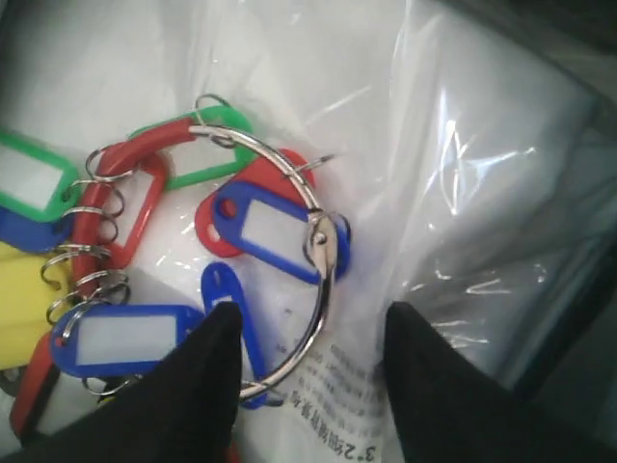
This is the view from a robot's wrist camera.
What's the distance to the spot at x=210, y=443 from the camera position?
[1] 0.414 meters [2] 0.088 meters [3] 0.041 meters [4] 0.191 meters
[2] 0.088 meters
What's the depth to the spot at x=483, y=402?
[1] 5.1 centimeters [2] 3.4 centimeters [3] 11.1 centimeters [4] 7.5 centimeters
[4] 7.5 centimeters
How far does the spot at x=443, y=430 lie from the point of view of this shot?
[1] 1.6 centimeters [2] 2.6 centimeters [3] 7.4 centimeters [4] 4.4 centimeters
[3] 7.4 centimeters
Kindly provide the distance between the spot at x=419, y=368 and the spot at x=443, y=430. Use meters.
0.015 meters.
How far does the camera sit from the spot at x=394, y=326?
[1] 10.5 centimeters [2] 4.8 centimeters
[1] 10.5 centimeters
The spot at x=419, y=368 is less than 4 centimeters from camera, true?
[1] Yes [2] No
[2] No
